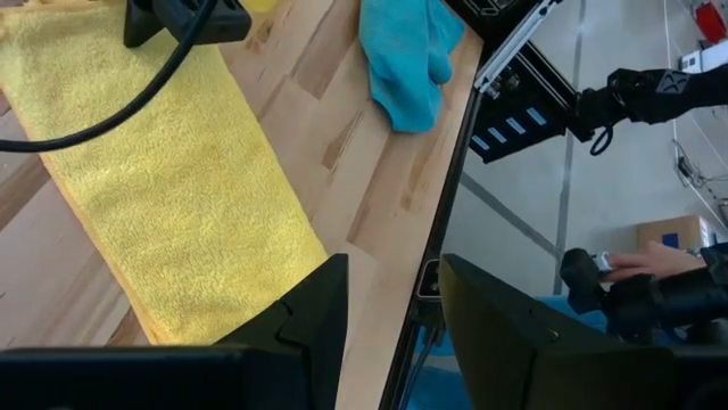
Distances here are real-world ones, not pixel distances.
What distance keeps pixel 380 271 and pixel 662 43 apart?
5.407 m

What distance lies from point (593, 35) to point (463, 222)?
259.8cm

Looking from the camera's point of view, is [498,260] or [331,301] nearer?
[331,301]

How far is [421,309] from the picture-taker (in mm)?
382

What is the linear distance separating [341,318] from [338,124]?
0.328m

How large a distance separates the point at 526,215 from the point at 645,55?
3.142m

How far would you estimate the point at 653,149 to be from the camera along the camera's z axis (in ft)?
10.494

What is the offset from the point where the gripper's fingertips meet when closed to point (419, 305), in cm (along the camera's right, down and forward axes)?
(4.5, 8.3, 27.6)

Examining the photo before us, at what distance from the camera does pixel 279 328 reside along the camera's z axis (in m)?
0.062

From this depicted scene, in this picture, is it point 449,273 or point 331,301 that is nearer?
point 331,301

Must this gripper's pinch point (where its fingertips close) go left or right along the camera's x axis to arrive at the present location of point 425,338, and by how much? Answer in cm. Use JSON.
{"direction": "right", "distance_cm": 4.9}

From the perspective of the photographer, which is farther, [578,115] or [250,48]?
[578,115]

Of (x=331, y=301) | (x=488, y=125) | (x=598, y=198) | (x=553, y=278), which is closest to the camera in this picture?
(x=331, y=301)

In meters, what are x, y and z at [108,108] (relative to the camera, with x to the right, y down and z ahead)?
(-0.198, -0.076, 0.280)

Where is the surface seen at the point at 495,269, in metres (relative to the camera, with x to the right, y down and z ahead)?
(0.590, 0.279, 1.682)

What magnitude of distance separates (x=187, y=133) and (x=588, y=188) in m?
2.633

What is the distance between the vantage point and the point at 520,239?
184.7 centimetres

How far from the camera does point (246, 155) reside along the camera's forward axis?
0.323m

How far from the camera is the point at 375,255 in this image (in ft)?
1.256

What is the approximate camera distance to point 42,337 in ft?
0.756

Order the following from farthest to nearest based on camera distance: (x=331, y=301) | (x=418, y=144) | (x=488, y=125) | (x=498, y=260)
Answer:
(x=498, y=260) → (x=488, y=125) → (x=418, y=144) → (x=331, y=301)

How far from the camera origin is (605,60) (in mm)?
3108

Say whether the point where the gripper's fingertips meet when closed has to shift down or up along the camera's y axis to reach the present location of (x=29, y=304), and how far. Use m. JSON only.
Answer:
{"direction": "down", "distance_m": 0.042}

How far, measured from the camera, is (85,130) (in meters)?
0.258

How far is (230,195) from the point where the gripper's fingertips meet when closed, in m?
0.235

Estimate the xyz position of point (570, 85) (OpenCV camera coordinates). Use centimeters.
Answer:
(37.5, -22.4, 67.2)

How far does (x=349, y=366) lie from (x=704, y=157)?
4806mm
